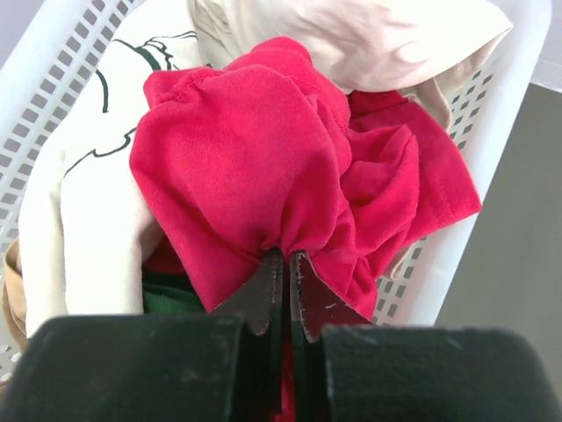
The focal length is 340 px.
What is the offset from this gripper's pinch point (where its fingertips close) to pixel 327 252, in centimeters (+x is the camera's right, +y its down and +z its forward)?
(1.5, -0.3, -1.4)

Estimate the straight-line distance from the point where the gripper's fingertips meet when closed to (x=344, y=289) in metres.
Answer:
0.028

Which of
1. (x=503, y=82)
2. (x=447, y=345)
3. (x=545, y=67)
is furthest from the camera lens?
(x=545, y=67)

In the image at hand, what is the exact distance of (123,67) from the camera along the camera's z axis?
186mm

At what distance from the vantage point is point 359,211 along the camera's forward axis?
0.513 feet

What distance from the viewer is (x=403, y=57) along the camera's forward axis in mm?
176

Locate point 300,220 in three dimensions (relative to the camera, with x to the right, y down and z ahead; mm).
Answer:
(5, 3, 124)

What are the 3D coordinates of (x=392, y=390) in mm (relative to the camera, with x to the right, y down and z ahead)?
(9, 16, 30)

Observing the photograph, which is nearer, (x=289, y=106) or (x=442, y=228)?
(x=289, y=106)

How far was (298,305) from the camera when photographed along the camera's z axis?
0.084m

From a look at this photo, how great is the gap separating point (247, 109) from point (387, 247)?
0.303 ft

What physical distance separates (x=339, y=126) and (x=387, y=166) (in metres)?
0.031

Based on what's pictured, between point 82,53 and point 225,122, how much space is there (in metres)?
0.163

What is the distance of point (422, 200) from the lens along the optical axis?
164mm

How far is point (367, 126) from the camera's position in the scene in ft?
0.716

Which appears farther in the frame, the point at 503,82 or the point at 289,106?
the point at 503,82

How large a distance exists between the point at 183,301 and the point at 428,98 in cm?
17.8

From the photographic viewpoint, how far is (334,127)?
0.140 metres

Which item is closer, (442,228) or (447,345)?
(447,345)

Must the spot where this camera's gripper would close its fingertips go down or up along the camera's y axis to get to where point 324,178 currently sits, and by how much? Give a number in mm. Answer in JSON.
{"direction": "up", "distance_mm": 31}

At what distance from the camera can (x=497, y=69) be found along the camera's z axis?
0.572 feet

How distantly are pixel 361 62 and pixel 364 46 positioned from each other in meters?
0.014

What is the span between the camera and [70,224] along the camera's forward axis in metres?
0.146

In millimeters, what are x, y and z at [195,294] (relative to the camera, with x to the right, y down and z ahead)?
(-37, 34, 140)

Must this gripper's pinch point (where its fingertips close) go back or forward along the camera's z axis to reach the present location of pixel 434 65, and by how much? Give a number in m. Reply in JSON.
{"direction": "forward", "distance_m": 0.030}

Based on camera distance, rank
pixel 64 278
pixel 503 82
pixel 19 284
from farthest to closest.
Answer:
pixel 19 284, pixel 503 82, pixel 64 278

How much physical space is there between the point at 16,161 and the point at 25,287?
9.1 centimetres
